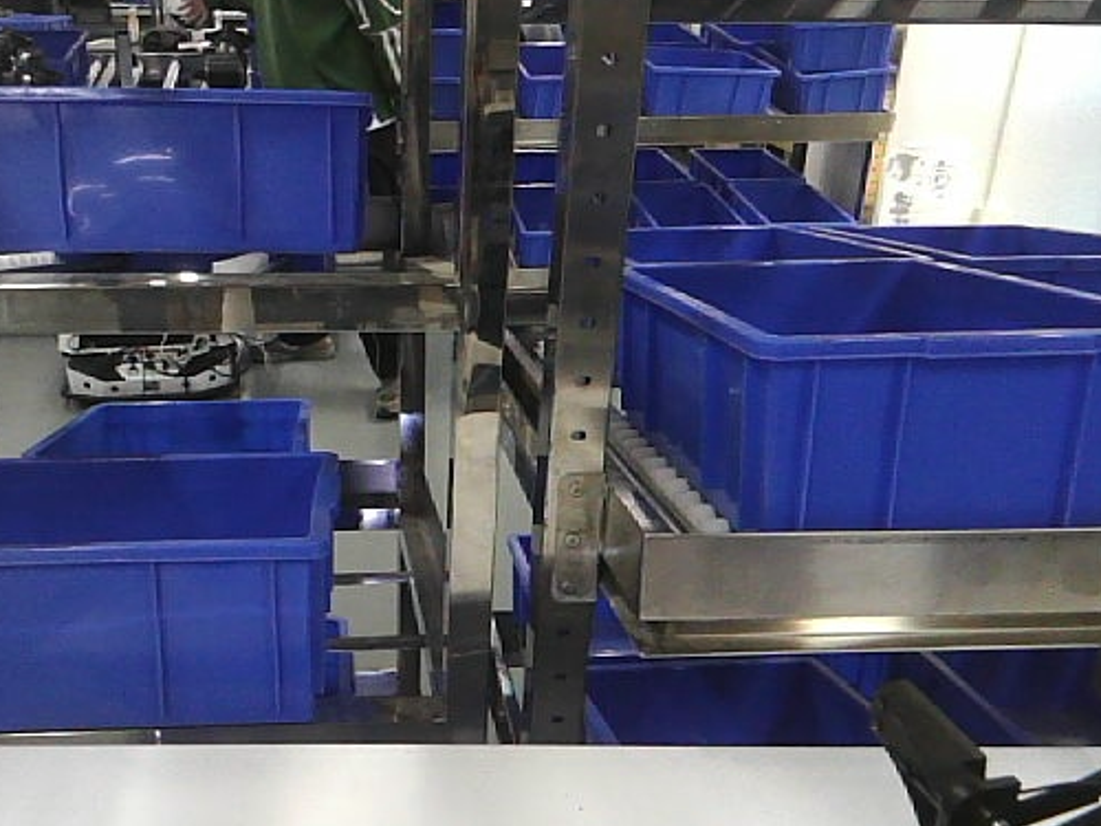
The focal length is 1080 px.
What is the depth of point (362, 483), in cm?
170.0
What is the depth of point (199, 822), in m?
0.79
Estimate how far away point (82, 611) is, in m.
0.93
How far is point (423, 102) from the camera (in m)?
1.45
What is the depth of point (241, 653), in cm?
93.9
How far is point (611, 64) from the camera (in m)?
0.79
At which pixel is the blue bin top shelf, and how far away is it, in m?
(25, 168), 1.193 m
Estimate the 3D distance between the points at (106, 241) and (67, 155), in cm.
10.0
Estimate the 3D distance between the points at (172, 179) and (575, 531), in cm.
60.1
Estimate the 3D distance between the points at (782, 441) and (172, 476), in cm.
69.1
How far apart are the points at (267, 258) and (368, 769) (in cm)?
59.8
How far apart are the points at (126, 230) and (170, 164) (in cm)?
8.6
